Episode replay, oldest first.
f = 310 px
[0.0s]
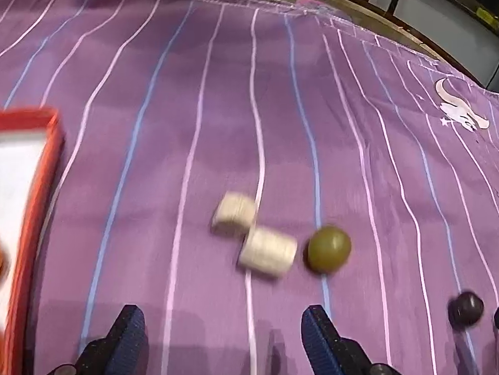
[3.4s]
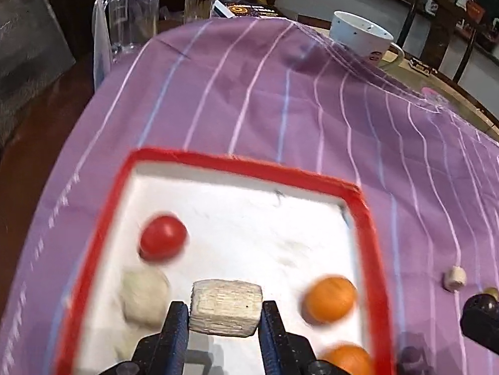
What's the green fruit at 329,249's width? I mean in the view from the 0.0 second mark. roughly 29 mm
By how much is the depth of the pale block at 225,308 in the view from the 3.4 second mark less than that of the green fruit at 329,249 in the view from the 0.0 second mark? 50 mm
